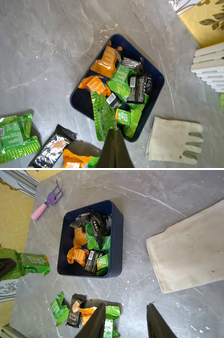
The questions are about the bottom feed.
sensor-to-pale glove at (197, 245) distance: 196 millimetres
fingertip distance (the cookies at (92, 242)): 232 millimetres
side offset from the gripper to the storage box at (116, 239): Left by 22 millimetres
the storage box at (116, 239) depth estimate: 246 millimetres
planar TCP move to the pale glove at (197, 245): Right by 152 millimetres, up by 16 millimetres
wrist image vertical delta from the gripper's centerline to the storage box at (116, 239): Up by 10 millimetres
